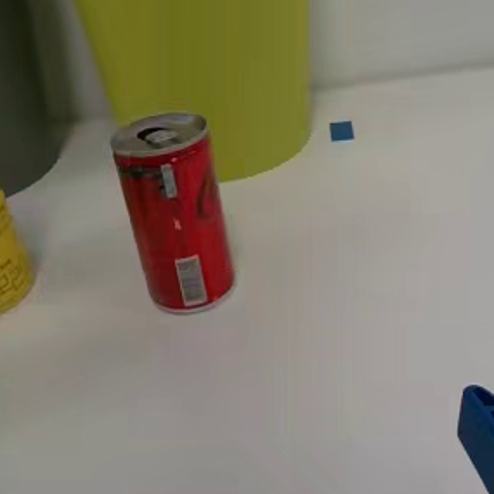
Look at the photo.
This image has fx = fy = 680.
Does the red can have a width larger than 10 centimeters? (yes/no) -> No.
wondering how long the red can is
Give it in centimeters. -> Best guess, 11.3 centimeters.
